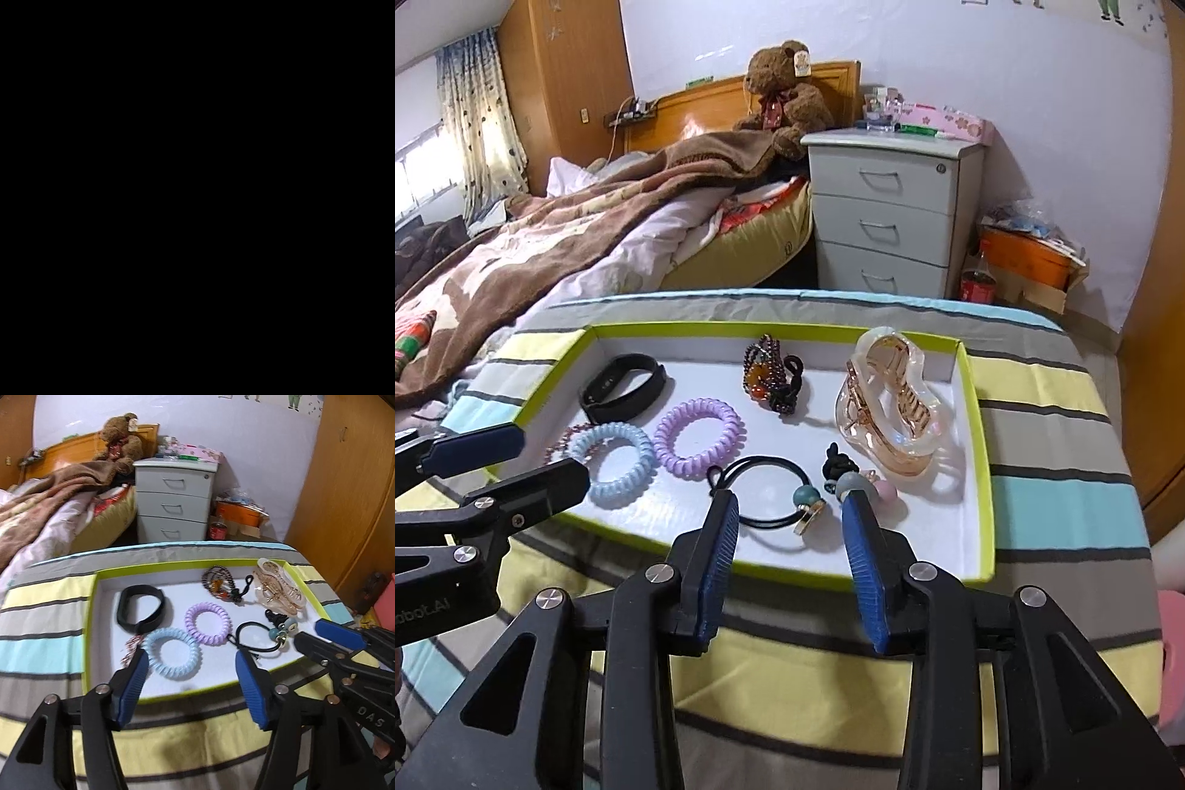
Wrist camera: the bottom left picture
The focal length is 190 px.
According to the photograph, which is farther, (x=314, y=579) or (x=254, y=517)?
(x=254, y=517)

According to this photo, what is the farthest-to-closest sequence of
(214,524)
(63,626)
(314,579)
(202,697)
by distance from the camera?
(214,524), (314,579), (63,626), (202,697)

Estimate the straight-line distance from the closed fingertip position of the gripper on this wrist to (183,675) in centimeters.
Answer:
4.9

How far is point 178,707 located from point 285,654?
13.5 cm

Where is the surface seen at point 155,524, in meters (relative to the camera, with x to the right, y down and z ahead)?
(-0.228, -0.378, 0.969)

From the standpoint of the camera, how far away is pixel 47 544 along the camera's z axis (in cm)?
39.2

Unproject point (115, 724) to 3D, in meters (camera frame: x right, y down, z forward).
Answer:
(-0.033, 0.053, 0.057)

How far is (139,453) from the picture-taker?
834mm

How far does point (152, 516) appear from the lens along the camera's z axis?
0.938 meters

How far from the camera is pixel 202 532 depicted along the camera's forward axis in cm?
98.1

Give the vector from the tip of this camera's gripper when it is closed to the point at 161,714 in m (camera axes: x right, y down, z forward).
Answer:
(-0.026, 0.062, 0.006)

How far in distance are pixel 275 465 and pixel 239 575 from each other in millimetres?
1236

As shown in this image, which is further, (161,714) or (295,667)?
(295,667)

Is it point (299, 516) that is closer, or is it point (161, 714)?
point (161, 714)

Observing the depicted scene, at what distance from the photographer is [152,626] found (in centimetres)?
18.6

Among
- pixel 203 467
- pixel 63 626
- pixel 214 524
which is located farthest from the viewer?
pixel 214 524

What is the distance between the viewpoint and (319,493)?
0.803 m

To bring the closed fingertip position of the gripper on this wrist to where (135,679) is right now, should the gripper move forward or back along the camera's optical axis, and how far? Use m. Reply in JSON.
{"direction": "back", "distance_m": 0.044}

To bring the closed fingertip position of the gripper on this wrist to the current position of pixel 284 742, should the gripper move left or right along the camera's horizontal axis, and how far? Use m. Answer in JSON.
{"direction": "right", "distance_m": 0.035}

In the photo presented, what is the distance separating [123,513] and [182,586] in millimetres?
774

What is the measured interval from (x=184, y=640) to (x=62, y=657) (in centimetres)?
13.5

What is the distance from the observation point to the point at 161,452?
0.898 meters

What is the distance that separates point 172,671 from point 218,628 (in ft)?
0.238

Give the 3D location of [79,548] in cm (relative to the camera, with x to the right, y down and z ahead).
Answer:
(-43.7, -17.1, 58.1)

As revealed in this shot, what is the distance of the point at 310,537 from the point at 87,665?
45.56 inches

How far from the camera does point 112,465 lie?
800 millimetres

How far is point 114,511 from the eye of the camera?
2.479 ft
